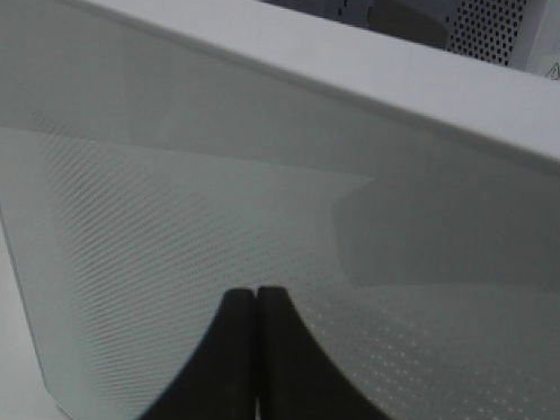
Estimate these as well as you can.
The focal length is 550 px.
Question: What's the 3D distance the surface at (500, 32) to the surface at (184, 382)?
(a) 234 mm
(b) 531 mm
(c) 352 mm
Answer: (c) 352 mm

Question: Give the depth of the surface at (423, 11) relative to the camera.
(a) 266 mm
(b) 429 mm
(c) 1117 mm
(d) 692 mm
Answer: (b) 429 mm

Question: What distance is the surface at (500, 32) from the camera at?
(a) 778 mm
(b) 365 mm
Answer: (b) 365 mm

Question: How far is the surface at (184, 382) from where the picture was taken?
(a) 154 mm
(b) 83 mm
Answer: (b) 83 mm

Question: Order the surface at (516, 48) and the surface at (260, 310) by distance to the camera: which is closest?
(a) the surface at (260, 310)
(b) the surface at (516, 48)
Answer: (a) the surface at (260, 310)

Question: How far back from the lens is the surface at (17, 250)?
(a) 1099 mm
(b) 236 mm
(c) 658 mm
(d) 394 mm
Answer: (b) 236 mm

